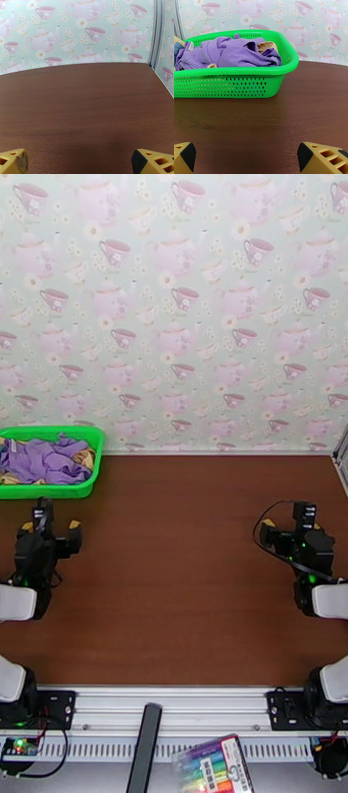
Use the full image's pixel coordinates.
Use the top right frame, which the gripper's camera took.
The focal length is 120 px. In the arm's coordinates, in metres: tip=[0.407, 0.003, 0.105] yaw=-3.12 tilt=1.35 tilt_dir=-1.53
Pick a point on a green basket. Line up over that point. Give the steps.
Green basket: at (225, 86)
Going straight down, the gripper lands at: (253, 170)
Error right in the picture ≈ -0.048 m
Error up in the picture ≈ 0.142 m
Picture right, in the arm's axes = (cos(yaw), sin(yaw)) = (cos(-3.12), sin(-3.12)) = (-1.000, -0.022)
Picture up, in the arm's axes = (-sin(yaw), cos(yaw)) = (0.022, -1.000)
Move = error right × picture right + error up × picture up = -0.048 × (-1.000, -0.022) + 0.142 × (0.022, -1.000) = (0.051, -0.141) m
New position = tip + move = (0.407, 0.003) + (0.051, -0.141) = (0.458, -0.138) m
Distance to move = √(0.051² + (-0.141)²) = 0.150 m
Lined up to begin with (within 0.02 m)? 0.150 ≥ 0.02, so no
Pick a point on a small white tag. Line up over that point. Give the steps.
Small white tag: at (191, 46)
Going straight down, the gripper lands at: (253, 170)
Error right in the picture ≈ -0.162 m
Error up in the picture ≈ 0.270 m
Picture right, in the arm's axes = (cos(yaw), sin(yaw)) = (cos(-3.12), sin(-3.12)) = (-1.000, -0.022)
Picture up, in the arm's axes = (-sin(yaw), cos(yaw)) = (0.022, -1.000)
Move = error right × picture right + error up × picture up = -0.162 × (-1.000, -0.022) + 0.270 × (0.022, -1.000) = (0.168, -0.266) m
New position = tip + move = (0.407, 0.003) + (0.168, -0.266) = (0.575, -0.263) m
Distance to move = √(0.168² + (-0.266)²) = 0.315 m
Lined up to begin with (within 0.02 m)? 0.315 ≥ 0.02, so no
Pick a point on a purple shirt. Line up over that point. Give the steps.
Purple shirt: at (239, 54)
Going straight down, the gripper lands at: (253, 170)
Error right in the picture ≈ -0.018 m
Error up in the picture ≈ 0.180 m
Picture right, in the arm's axes = (cos(yaw), sin(yaw)) = (cos(-3.12), sin(-3.12)) = (-1.000, -0.022)
Picture up, in the arm's axes = (-sin(yaw), cos(yaw)) = (0.022, -1.000)
Move = error right × picture right + error up × picture up = -0.018 × (-1.000, -0.022) + 0.180 × (0.022, -1.000) = (0.022, -0.180) m
New position = tip + move = (0.407, 0.003) + (0.022, -0.180) = (0.429, -0.177) m
Distance to move = √(0.022² + (-0.180)²) = 0.181 m
Lined up to begin with (within 0.02 m)? 0.181 ≥ 0.02, so no
